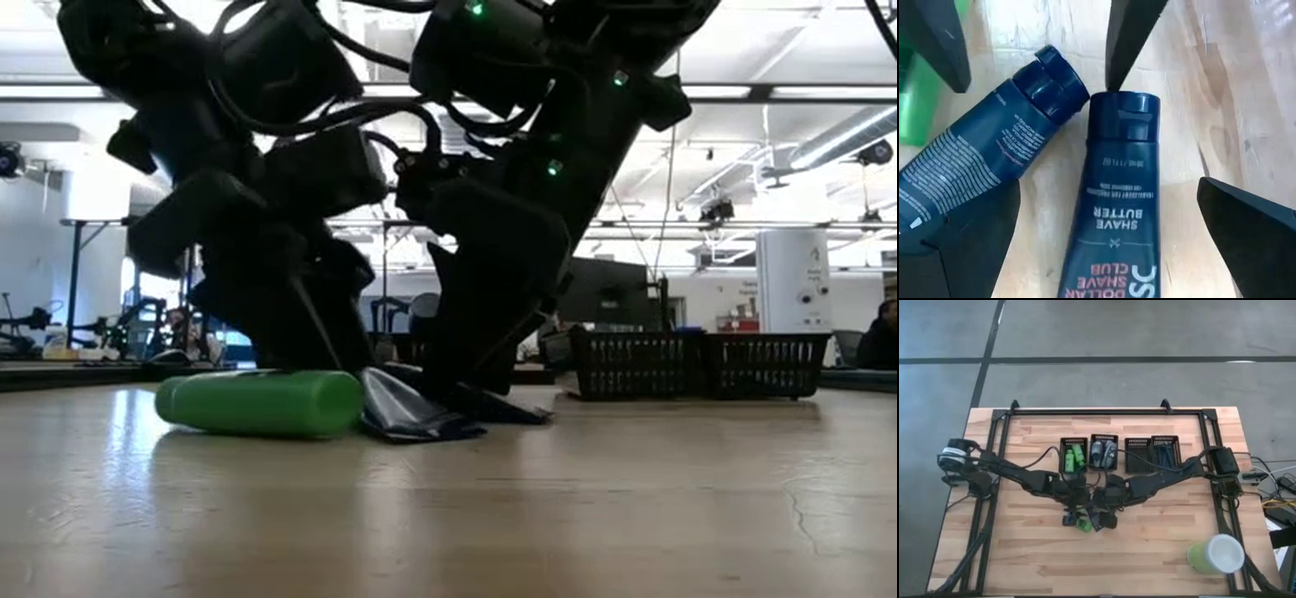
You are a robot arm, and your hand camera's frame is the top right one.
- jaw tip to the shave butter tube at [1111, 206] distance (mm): 10
